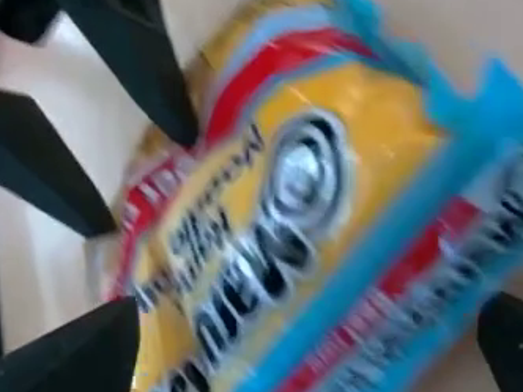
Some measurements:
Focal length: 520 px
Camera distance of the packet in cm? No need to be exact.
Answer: 9 centimetres.
